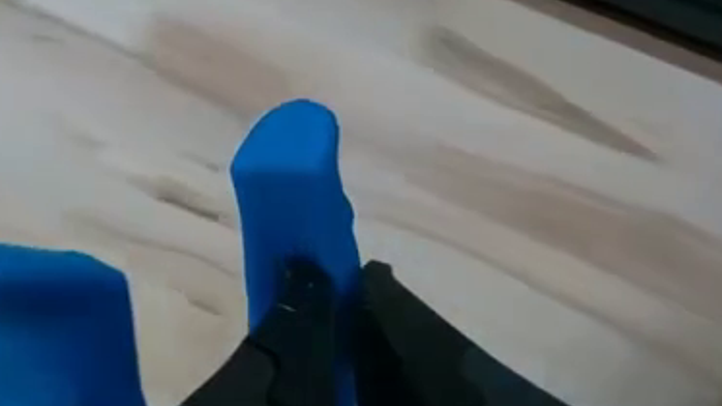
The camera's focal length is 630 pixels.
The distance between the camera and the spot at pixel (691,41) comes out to 0.27 meters.
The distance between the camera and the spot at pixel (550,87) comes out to 0.27 meters.
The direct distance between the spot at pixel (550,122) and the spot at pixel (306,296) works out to 0.21 meters.
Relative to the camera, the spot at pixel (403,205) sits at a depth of 0.27 meters.
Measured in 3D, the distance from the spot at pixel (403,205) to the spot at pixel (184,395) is 0.12 meters.
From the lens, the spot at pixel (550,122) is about 0.27 meters away.
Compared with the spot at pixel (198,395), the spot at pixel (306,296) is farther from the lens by 0.03 meters.
